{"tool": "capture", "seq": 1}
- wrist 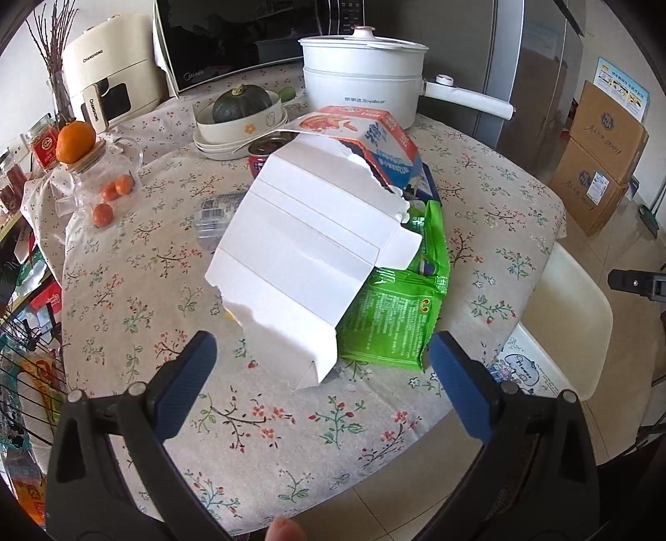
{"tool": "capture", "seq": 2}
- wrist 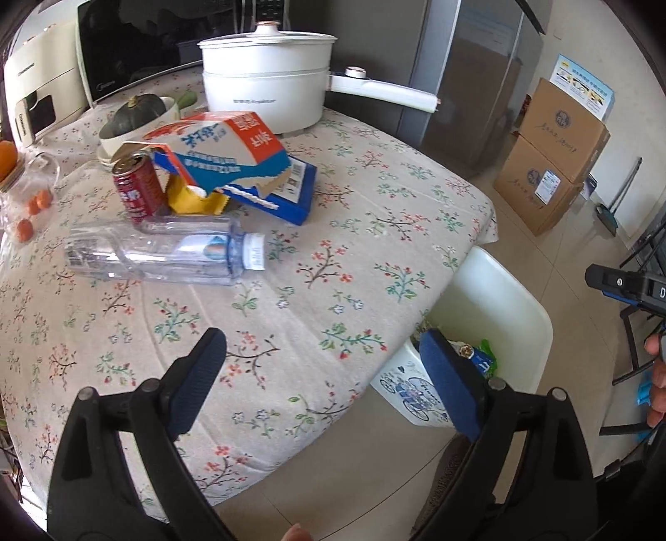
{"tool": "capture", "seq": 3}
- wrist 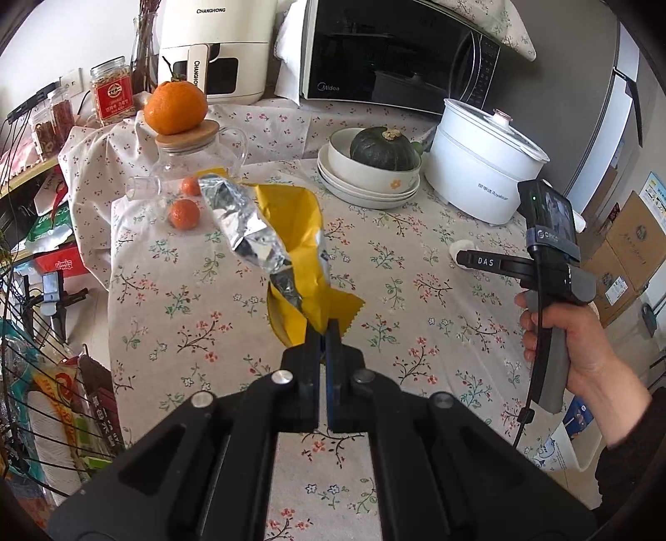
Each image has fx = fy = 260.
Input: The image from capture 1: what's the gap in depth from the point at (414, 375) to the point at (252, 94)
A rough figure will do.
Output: 0.15m
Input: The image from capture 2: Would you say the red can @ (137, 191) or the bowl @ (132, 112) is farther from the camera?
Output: the bowl
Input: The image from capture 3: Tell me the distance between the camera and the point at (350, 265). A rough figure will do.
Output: 0.31m
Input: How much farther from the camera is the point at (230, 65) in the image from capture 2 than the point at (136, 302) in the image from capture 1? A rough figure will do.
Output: 0.04m
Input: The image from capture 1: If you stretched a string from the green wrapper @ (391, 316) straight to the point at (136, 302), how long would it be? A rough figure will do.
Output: 0.27m
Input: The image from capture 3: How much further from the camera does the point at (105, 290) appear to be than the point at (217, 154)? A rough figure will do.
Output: 0.23m
